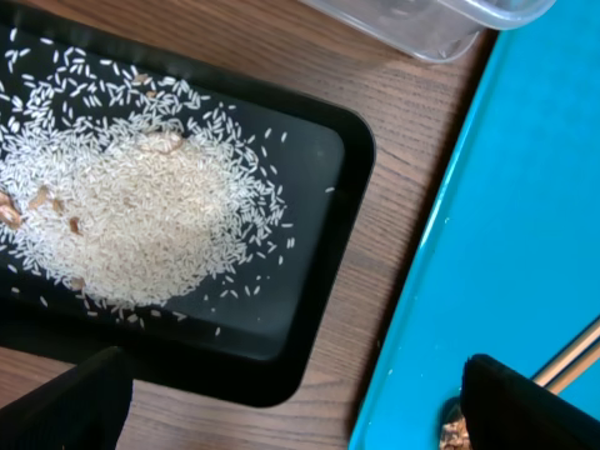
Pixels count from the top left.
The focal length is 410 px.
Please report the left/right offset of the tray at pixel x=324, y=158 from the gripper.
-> 0.016 meters to the right
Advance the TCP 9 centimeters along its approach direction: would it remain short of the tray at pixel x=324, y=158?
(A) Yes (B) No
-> A
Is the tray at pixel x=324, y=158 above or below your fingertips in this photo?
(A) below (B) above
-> B
